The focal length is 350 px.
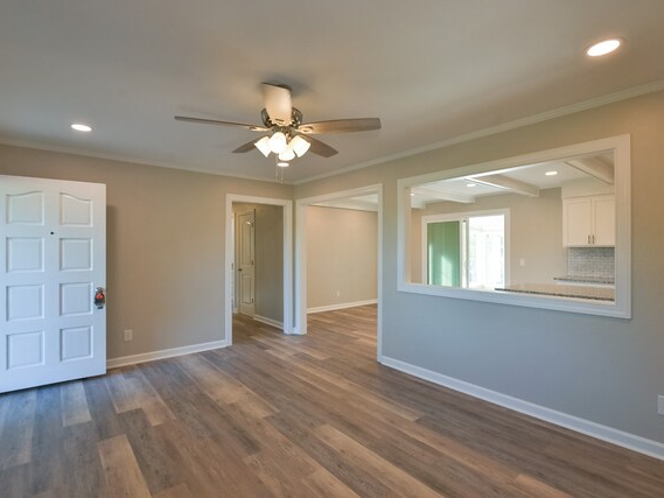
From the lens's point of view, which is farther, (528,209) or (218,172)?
(528,209)

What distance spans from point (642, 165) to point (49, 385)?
5.53 meters

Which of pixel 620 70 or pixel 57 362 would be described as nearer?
pixel 620 70

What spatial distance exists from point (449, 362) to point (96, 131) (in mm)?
4119

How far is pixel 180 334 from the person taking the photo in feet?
15.2

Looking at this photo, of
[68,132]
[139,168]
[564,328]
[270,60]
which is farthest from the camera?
[139,168]

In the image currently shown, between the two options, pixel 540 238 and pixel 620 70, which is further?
pixel 540 238

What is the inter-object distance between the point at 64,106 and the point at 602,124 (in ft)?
13.4

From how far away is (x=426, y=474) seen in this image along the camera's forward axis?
2.18 metres

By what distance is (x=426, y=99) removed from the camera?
2.61m

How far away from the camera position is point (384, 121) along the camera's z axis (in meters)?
3.04

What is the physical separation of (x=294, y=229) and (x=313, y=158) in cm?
172

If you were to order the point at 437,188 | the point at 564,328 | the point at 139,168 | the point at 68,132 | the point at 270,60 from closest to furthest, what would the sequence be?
the point at 270,60 < the point at 564,328 < the point at 68,132 < the point at 139,168 < the point at 437,188

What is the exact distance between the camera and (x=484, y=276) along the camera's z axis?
24.4 ft

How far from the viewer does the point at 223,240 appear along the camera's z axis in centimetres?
498

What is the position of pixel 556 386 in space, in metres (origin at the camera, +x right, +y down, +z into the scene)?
(1.81, 1.11, 2.83)

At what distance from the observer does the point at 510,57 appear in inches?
80.5

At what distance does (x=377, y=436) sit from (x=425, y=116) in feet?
8.43

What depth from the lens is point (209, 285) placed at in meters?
4.89

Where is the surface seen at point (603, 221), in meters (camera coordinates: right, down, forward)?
(3.88, -0.40, 5.00)

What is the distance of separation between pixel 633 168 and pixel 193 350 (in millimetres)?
4971

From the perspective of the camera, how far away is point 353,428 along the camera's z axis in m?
2.72

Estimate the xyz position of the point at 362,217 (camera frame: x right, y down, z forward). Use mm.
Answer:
(733, -762, 8433)
